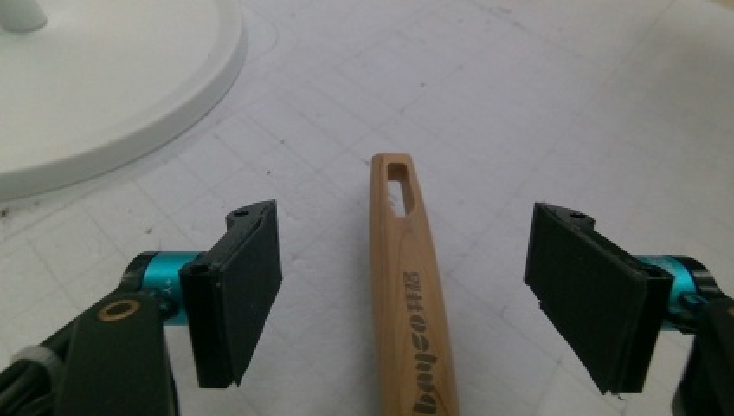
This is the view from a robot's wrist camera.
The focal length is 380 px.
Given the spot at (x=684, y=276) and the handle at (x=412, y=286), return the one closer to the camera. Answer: the spot at (x=684, y=276)
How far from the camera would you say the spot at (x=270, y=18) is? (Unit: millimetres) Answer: 232 millimetres
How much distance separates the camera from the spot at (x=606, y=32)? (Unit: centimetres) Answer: 27.3 centimetres
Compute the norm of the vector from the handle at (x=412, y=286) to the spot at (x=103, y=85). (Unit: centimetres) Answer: 16.1 centimetres
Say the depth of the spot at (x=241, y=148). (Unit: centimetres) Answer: 16.9 centimetres
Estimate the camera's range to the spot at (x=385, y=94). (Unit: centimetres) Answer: 20.2 centimetres
